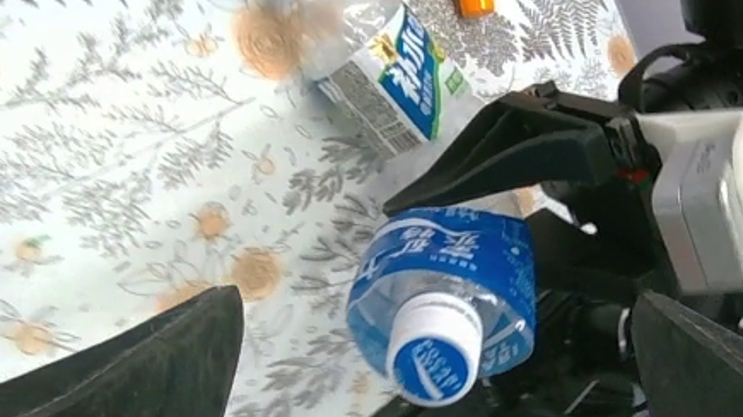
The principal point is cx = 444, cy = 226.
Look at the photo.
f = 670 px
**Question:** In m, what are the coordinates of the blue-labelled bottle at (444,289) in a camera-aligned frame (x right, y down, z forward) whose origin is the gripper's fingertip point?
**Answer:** [0.002, 0.004, 0.087]

